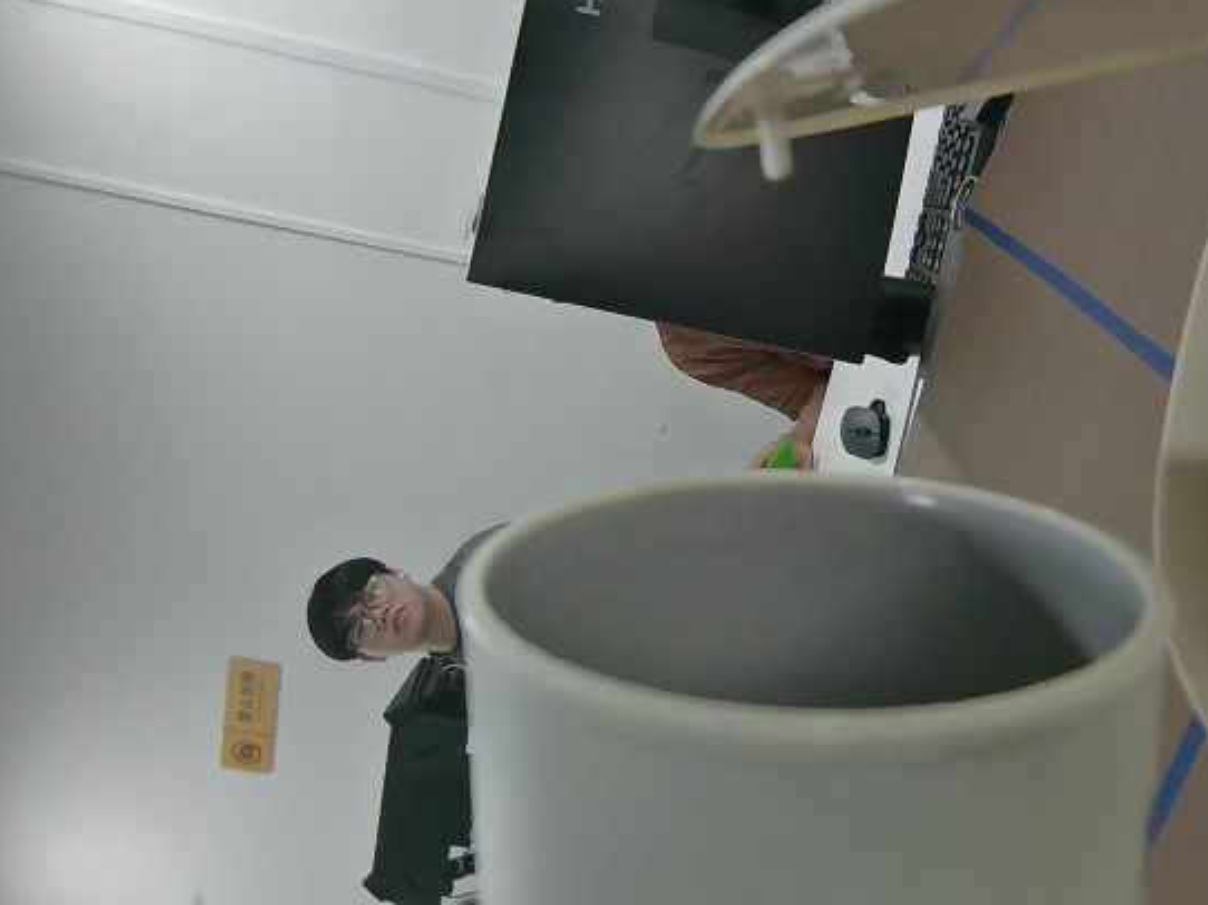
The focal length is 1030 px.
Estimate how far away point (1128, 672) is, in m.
0.10
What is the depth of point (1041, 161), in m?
0.62
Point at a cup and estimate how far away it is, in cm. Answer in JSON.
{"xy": [783, 687], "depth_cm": 15.7}
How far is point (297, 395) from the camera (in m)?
2.77
